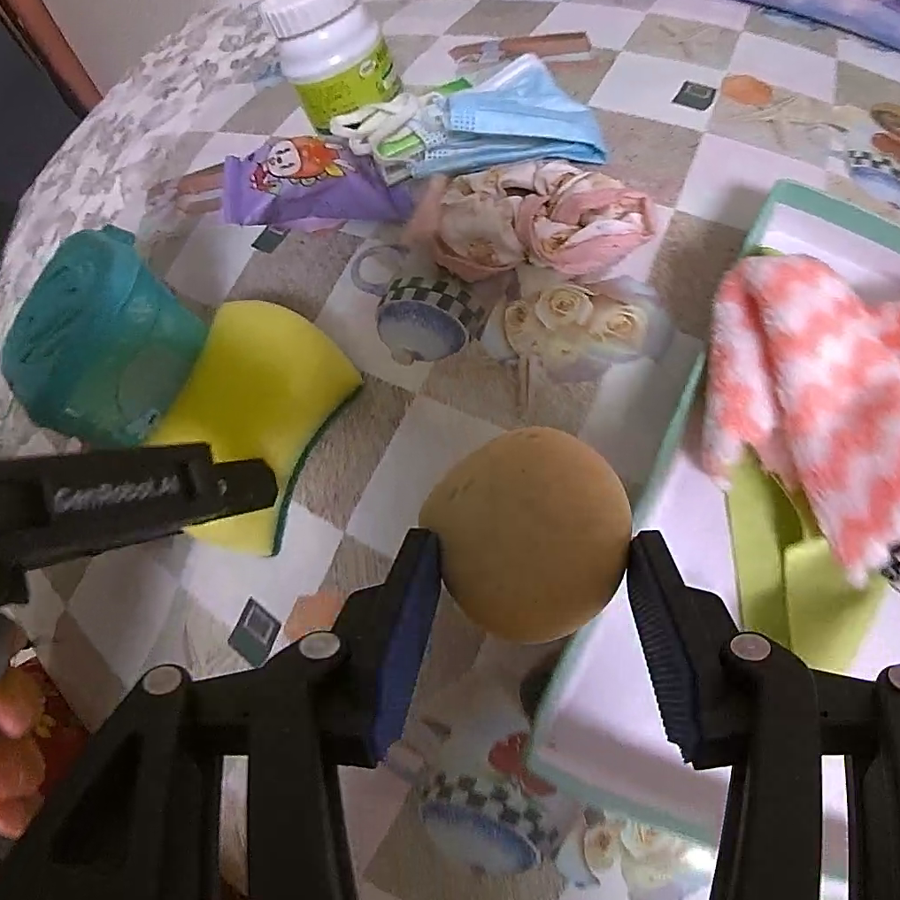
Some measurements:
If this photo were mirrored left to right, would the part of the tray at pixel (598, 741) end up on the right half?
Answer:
no
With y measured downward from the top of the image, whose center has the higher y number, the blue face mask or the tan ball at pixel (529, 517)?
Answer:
the tan ball
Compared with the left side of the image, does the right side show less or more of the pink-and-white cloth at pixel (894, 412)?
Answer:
more
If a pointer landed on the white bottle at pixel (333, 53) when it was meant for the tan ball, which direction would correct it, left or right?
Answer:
right
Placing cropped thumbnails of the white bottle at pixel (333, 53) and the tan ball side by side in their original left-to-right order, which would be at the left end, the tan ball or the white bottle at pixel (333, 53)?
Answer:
the white bottle
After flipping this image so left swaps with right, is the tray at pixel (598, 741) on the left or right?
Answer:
left
